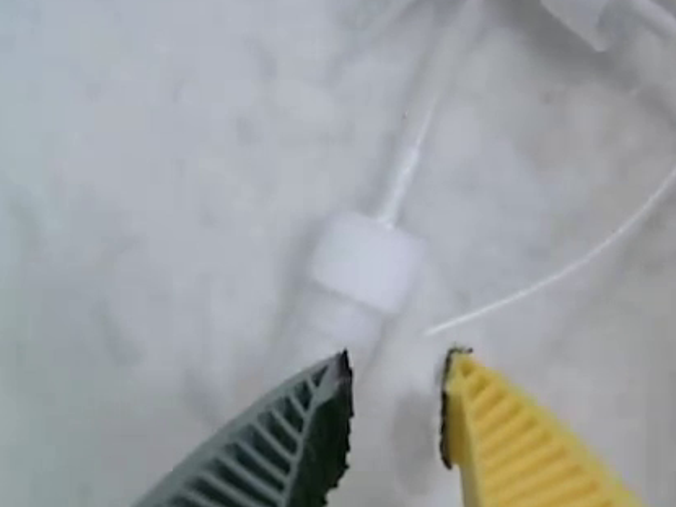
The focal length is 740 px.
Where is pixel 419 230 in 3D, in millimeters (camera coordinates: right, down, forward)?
(18, -5, 166)

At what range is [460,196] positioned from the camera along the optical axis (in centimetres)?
16.5

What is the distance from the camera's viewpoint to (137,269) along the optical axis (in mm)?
185

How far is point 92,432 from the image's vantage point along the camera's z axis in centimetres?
17.7

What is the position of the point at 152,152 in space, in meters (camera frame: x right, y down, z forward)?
(-0.047, -0.026, 0.192)

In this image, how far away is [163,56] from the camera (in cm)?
19.7

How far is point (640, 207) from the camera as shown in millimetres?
153

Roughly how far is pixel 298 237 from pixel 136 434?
2.31 inches

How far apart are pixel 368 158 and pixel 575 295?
5.8 centimetres

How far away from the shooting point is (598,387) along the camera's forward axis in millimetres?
148

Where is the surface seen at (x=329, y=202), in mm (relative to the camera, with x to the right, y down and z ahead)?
(-2, -12, 176)

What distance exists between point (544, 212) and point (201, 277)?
82 millimetres

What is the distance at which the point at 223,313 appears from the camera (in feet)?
0.58

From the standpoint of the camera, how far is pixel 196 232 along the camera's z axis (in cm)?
18.3

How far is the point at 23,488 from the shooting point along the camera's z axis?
17.8 cm

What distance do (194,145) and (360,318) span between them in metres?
0.07

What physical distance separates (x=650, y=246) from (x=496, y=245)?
0.106 feet

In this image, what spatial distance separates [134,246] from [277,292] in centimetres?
4.0
